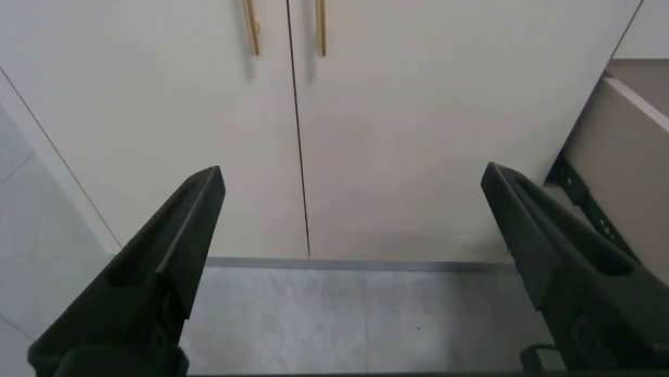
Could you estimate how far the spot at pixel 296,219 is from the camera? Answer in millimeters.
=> about 644 millimeters
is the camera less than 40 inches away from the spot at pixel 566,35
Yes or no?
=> yes
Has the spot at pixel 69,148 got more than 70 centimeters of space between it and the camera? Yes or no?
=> no
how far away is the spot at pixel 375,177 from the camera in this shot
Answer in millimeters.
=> about 577 millimeters
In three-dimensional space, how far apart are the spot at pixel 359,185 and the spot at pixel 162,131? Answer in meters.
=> about 0.311 meters
